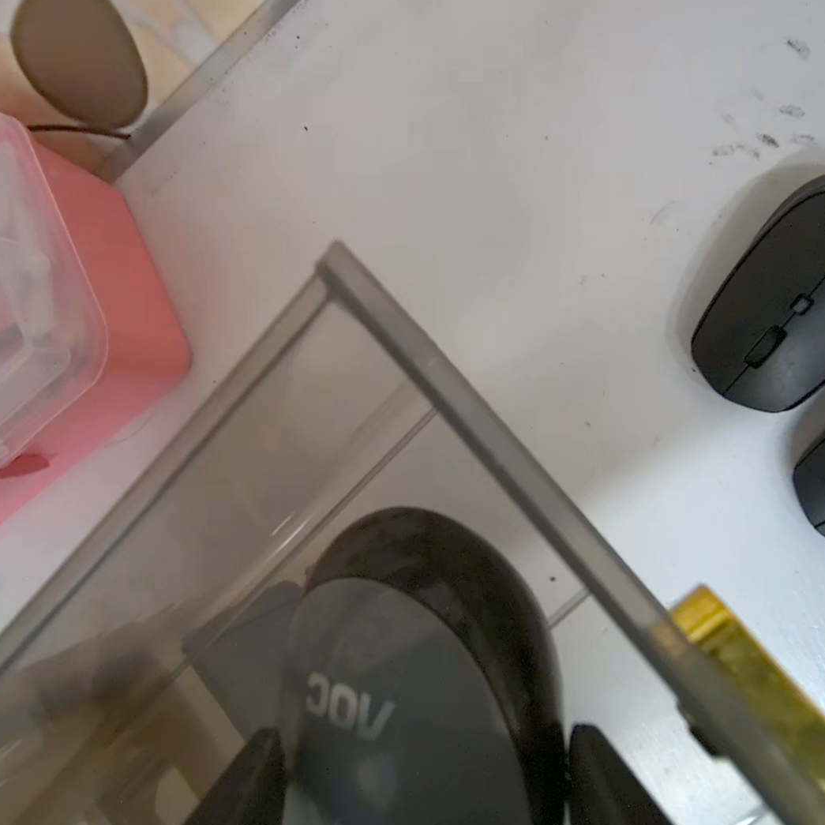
Query: how far is the black mice at x=820, y=279 in front of gripper along the direction its pointing
(Unit: centimetres)
Result: 15.5 centimetres.
Query: how far is the black mice at x=820, y=279 off the gripper centerline, left or right? (Unit: centimetres)
Result: Right: 15.8 centimetres.
Query: Relative to the claw's center line in the wrist camera, how far up or down is the black mice at x=820, y=279? (Unit: centimetres)
Result: Up: 5.5 centimetres.
